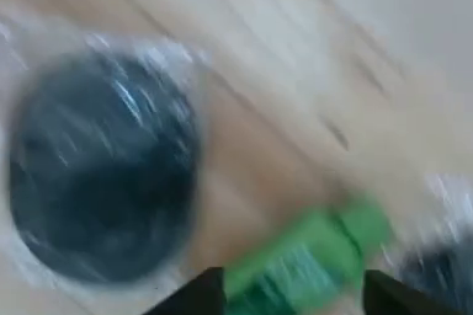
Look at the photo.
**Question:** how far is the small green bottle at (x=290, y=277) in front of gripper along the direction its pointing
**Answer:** Around 4.2 centimetres.

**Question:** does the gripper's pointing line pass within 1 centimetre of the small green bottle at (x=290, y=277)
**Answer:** No.

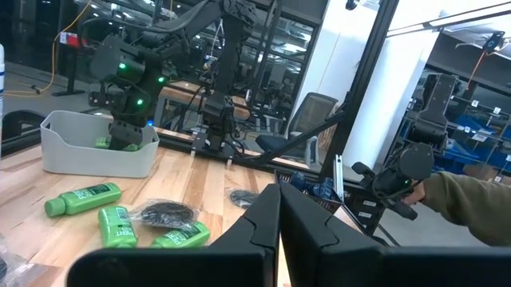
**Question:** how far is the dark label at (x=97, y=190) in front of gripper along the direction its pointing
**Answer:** Around 25.7 centimetres.

